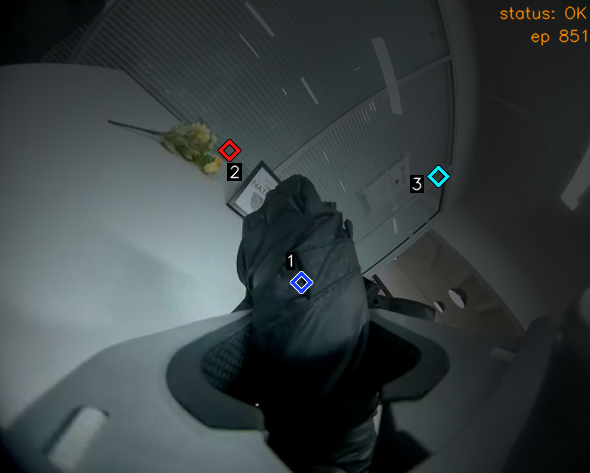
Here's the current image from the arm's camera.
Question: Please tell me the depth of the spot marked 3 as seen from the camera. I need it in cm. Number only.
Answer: 131.7

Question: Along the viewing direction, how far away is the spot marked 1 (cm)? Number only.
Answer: 8.8

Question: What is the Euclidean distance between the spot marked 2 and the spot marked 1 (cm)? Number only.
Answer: 78.6

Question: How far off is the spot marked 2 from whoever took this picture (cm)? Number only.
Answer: 68.0

